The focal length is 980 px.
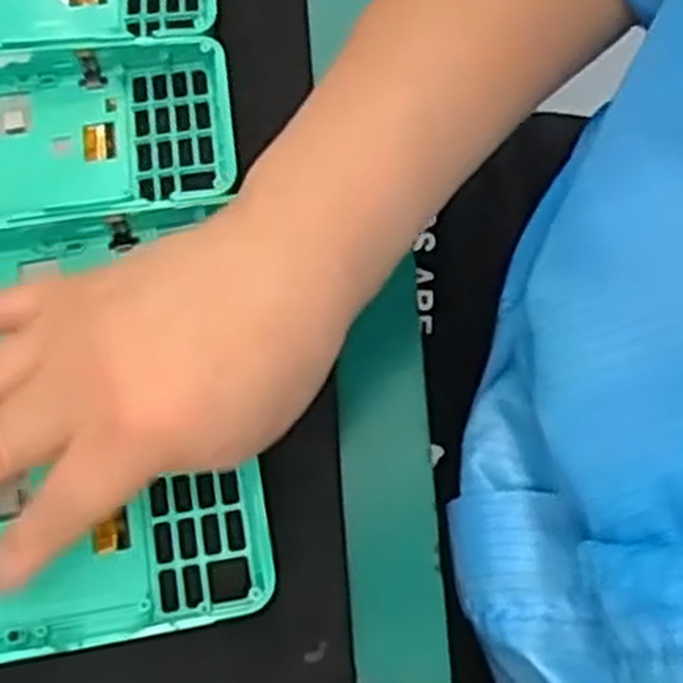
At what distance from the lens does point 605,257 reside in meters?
0.283

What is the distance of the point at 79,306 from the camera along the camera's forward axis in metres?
0.306

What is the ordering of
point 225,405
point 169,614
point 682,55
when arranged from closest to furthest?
point 682,55
point 225,405
point 169,614

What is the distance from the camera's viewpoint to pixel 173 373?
289 millimetres

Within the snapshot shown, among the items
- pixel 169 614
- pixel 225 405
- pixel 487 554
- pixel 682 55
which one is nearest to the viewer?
pixel 682 55

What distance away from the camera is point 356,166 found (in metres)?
0.302

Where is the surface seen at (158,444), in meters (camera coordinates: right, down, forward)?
(-0.054, 0.029, 0.291)

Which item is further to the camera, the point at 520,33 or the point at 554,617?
the point at 554,617

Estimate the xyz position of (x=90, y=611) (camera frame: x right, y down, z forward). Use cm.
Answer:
(-8.5, 9.0, 34.3)

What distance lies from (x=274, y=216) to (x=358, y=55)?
6.0 cm

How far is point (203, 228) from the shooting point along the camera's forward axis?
1.018 feet

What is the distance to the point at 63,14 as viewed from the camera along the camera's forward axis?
403 mm

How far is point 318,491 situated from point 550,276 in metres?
0.116

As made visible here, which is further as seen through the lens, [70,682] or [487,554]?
[487,554]

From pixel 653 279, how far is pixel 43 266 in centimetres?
23.1

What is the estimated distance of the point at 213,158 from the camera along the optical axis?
1.298 feet

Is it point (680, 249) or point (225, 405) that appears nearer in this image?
point (680, 249)

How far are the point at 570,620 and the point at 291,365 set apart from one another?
147 mm

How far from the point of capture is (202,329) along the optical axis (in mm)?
291

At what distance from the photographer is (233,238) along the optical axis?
30.3 centimetres

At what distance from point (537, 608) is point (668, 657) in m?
0.123

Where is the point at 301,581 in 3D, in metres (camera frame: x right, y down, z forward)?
(-0.014, 0.082, 0.352)

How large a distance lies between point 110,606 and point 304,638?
0.067m
